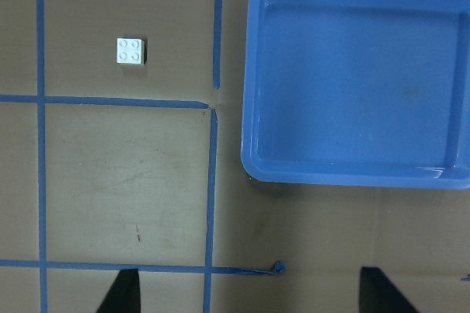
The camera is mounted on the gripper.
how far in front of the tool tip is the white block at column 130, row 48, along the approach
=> About 33.3cm along the axis.
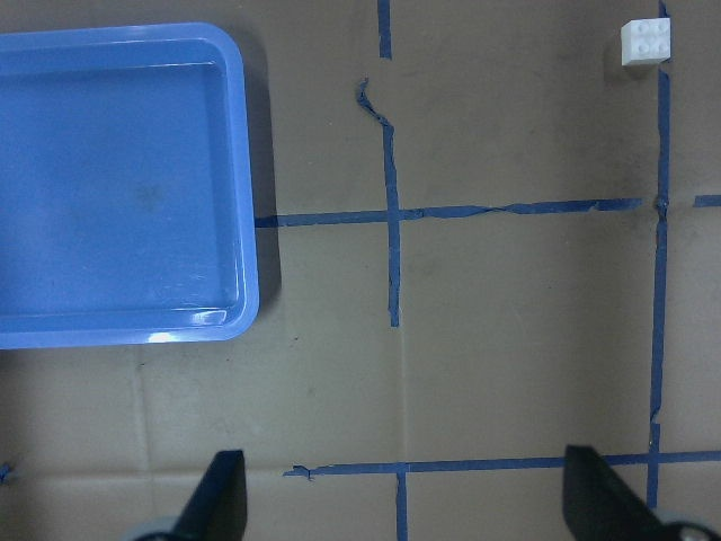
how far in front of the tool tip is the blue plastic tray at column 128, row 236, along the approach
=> About 32.4cm along the axis.
